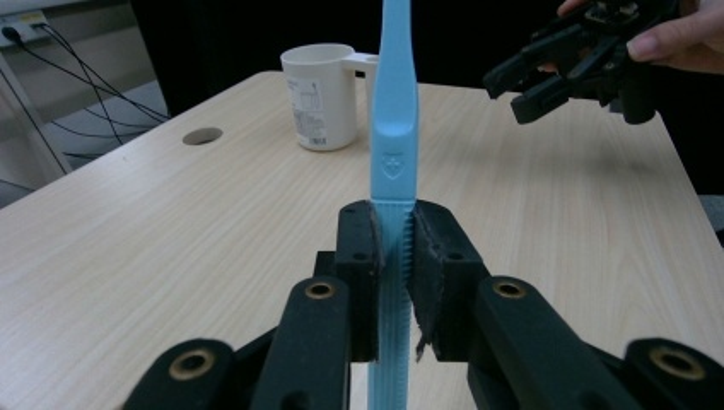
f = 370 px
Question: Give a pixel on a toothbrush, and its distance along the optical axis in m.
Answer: x=393, y=154, 0.083 m

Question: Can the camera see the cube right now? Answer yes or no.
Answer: No.

